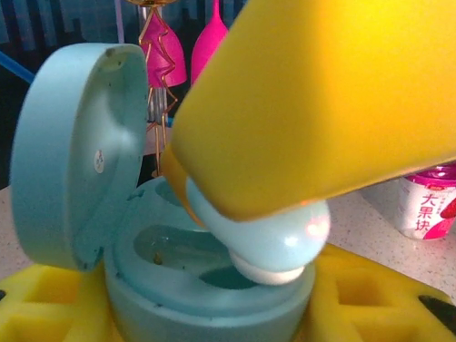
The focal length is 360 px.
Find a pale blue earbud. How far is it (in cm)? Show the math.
Pixel: (263, 240)
Endpoints: (205, 227), (322, 247)
Apparent size = √((322 − 205)² + (247 − 227)²) = 119 px
Physical size ≈ 1.8 cm
Distance = focal length × physical size / apparent size = 360 × 1.8 / 119 = 5.4 cm
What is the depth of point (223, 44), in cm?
3.9
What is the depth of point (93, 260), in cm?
6.2
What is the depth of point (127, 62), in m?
0.082
